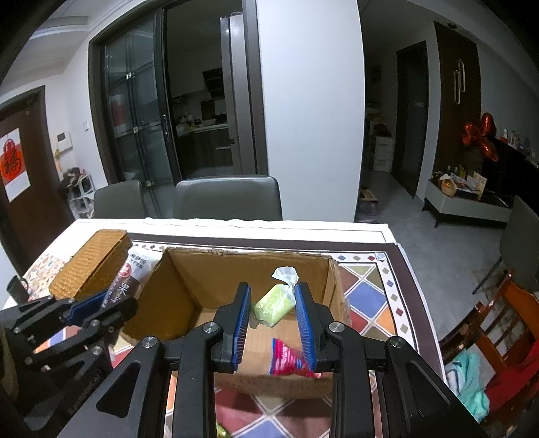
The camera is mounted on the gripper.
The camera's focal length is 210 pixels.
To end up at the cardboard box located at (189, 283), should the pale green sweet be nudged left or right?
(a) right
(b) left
b
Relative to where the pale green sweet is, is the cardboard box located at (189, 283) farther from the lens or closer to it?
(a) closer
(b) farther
b
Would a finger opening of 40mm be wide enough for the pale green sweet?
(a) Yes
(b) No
a
